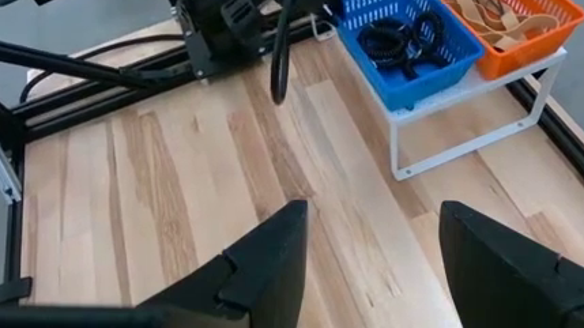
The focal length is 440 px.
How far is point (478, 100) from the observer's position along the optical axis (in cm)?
62.3

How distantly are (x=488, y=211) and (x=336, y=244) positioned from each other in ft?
0.634

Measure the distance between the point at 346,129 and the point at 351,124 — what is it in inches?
0.50

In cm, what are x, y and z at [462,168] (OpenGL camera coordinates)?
(22.7, -0.6, -57.2)

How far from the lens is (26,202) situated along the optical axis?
69.2cm

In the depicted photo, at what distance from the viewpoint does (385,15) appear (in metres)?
0.518

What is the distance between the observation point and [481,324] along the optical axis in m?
0.082

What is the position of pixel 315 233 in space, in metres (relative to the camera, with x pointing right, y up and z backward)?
(0.031, -0.088, -0.569)

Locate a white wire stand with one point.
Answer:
(468, 120)

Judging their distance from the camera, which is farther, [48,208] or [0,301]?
[48,208]

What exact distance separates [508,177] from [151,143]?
0.522 m

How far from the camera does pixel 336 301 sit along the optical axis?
519 millimetres

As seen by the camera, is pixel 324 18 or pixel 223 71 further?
pixel 223 71

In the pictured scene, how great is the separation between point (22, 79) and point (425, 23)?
0.716 meters

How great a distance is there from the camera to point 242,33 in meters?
0.442

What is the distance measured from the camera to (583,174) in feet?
1.729

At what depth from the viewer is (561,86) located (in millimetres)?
1620

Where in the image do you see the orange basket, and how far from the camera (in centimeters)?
(513, 0), 50.0 centimeters

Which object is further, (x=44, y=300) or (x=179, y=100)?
(x=179, y=100)
